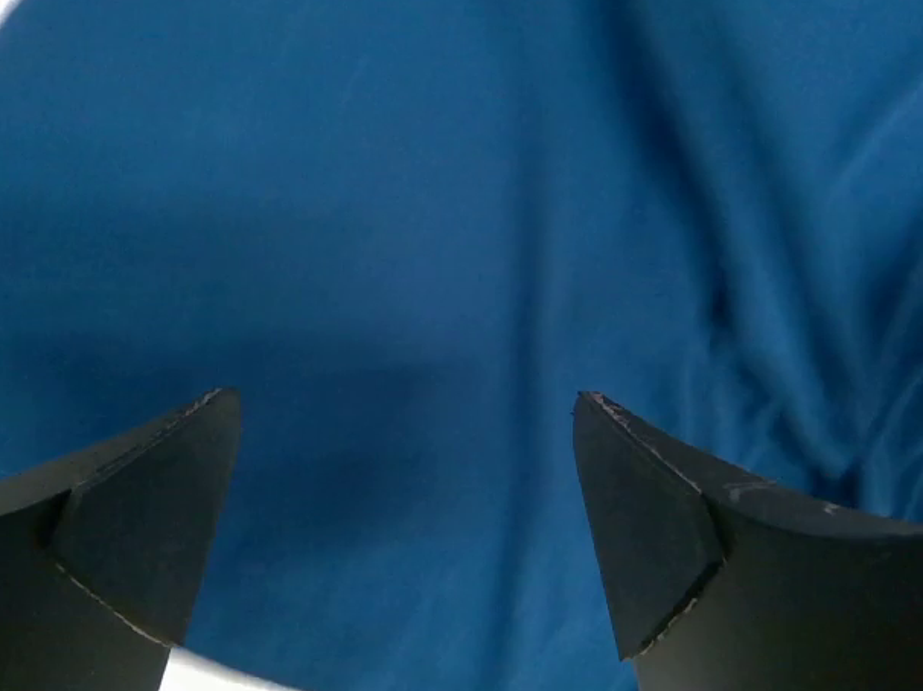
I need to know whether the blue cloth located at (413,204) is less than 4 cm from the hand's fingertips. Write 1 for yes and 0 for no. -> 0
